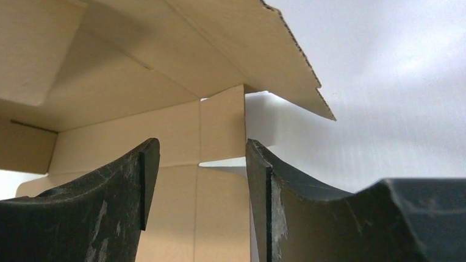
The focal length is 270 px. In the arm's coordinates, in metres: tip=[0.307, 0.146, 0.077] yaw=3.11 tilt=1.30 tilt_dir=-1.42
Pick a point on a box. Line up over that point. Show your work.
Box: pixel (111, 58)
Where the gripper would land: (251, 166)
Offset right in the picture ≈ -0.048 m
Offset up in the picture ≈ 0.058 m
Picture right, in the arm's axes = (cos(yaw), sin(yaw)) = (cos(3.11), sin(3.11)) = (-1.000, 0.032)
Picture up, in the arm's axes = (-sin(yaw), cos(yaw)) = (-0.032, -1.000)
Move = offset right × picture right + offset up × picture up = -0.048 × (-1.000, 0.032) + 0.058 × (-0.032, -1.000) = (0.046, -0.060) m
Target = tip + move = (0.307, 0.146) + (0.046, -0.060) = (0.353, 0.086) m
Distance to move = √(0.046² + (-0.060)²) = 0.076 m
Lined up before moving (within 0.02 m)? 0.076 ≥ 0.02, so no
